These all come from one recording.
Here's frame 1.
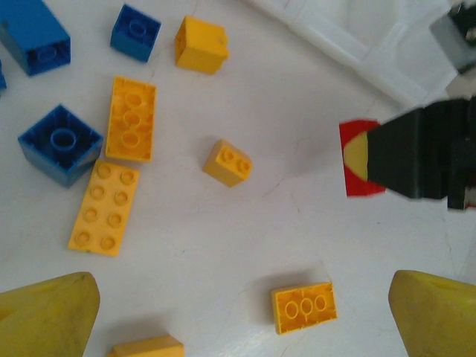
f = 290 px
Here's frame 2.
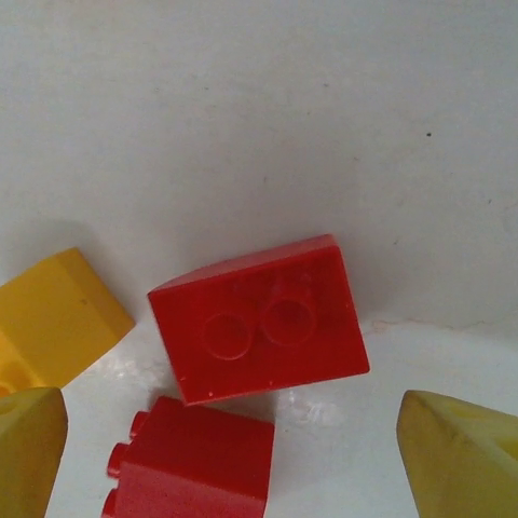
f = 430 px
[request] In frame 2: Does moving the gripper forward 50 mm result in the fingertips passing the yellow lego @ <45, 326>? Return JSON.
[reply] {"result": true}
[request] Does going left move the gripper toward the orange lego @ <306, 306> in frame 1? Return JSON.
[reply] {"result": false}
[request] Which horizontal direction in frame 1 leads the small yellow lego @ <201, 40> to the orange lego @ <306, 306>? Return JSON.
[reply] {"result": "right"}
